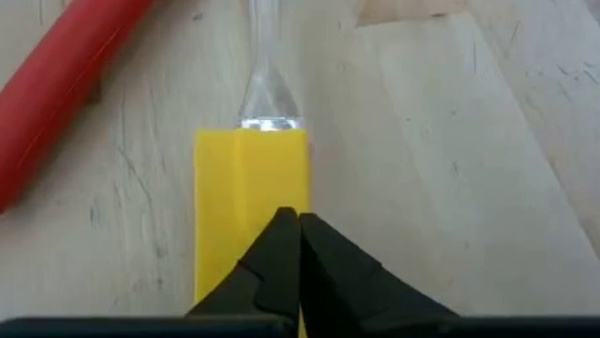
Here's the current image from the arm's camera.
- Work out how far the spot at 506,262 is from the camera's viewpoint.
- 4.0 inches
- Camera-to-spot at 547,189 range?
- 4.2 inches
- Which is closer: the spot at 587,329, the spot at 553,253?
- the spot at 587,329
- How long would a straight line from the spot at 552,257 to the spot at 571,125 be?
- 1.4 inches
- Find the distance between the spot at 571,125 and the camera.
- 4.4 inches
